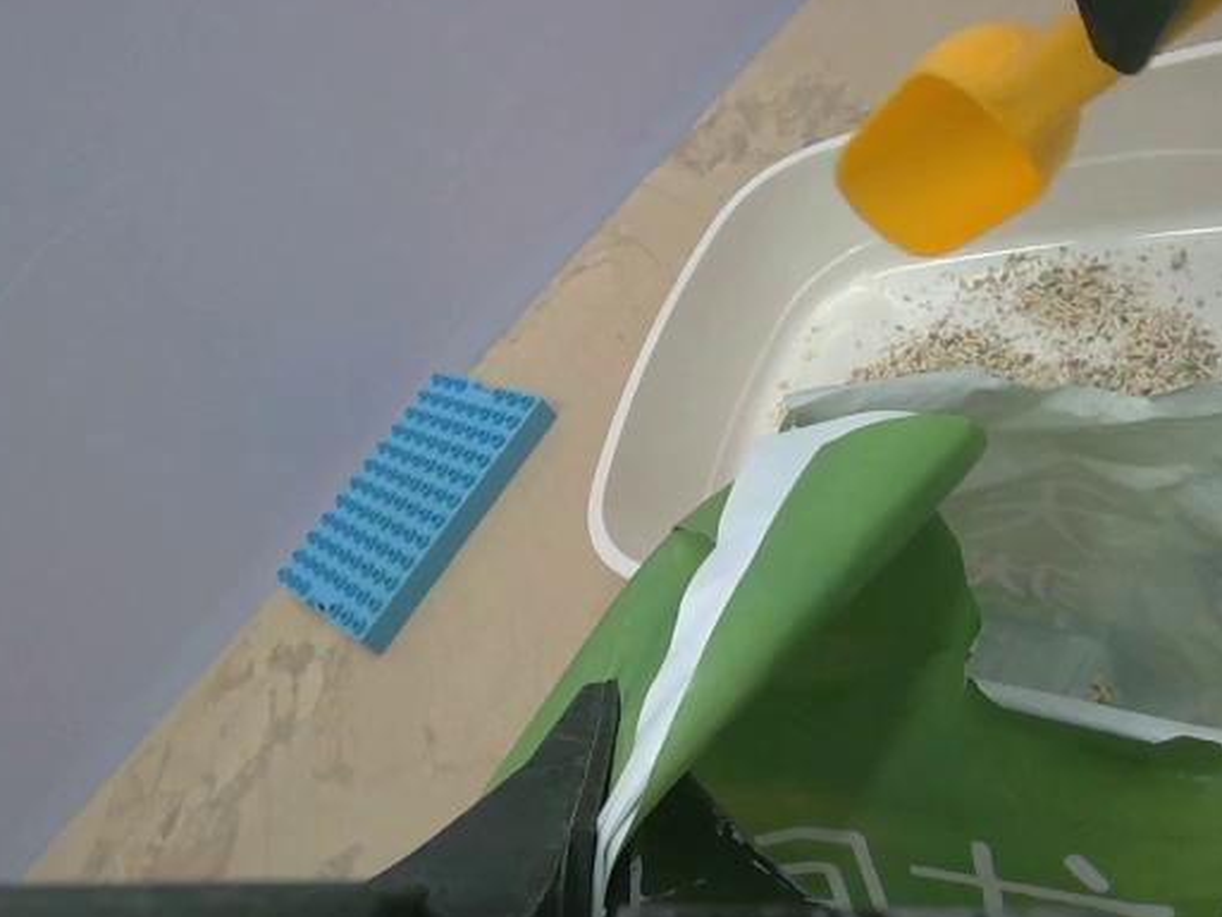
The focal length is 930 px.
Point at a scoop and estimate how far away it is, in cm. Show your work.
Position in the image: (970, 142)
Edges: (917, 69), (1046, 186)
Span in the image = √((1046 − 917)² + (186 − 69)²) = 174 px
True span ≈ 5.5 cm
Distance = focal length × true span / span in the image = 930 × 5.5 / 174 = 29.4 cm
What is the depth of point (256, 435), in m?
0.652
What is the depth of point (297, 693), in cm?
59.0
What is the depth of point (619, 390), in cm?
59.7
